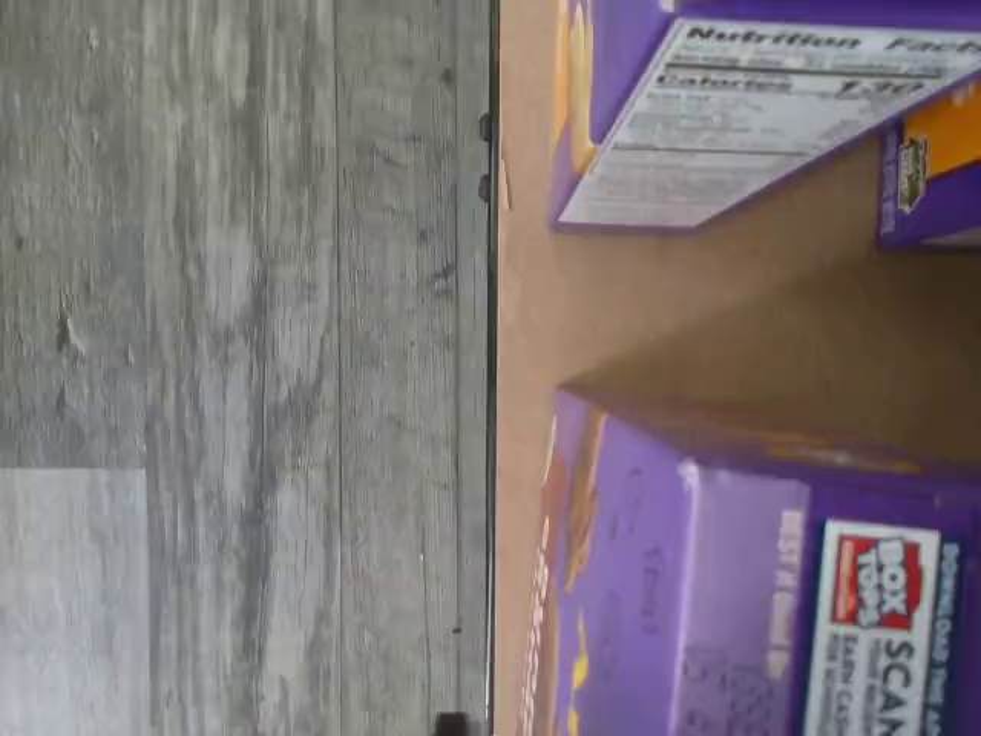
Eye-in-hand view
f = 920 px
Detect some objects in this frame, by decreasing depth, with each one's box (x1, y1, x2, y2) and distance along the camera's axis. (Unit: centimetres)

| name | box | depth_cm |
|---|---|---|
| purple snack box | [878, 80, 981, 250] | 26.1 |
| purple snack box | [550, 0, 981, 230] | 14.4 |
| purple snack box | [517, 391, 981, 736] | 10.2 |

